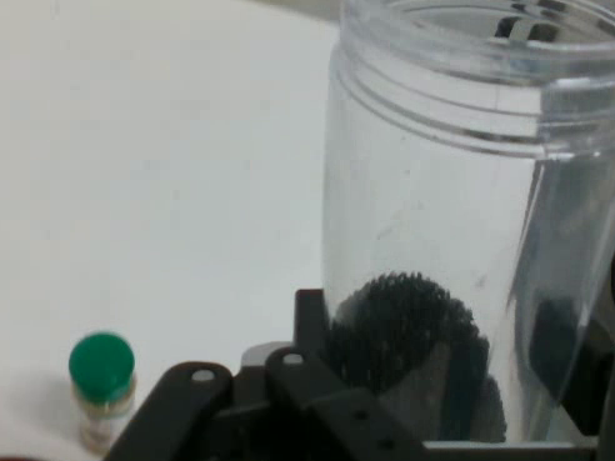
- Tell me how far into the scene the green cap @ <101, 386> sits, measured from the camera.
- 0.435 m.
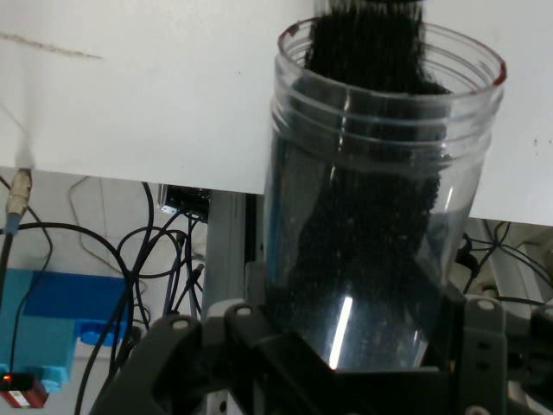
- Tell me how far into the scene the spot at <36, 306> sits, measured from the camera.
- 1.567 m.
